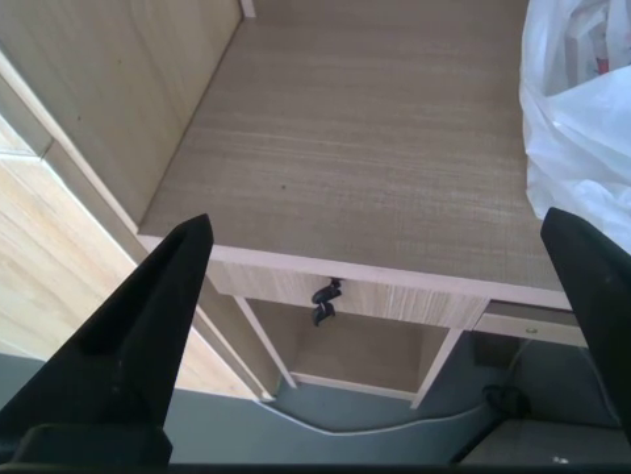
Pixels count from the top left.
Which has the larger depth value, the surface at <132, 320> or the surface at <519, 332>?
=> the surface at <519, 332>
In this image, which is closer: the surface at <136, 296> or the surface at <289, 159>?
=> the surface at <136, 296>
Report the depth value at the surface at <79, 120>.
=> 29.9 cm
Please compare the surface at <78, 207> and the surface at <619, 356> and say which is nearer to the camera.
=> the surface at <619, 356>
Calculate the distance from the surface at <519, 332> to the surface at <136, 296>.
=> 44.3 cm
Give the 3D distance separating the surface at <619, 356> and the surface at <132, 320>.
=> 10.4 cm
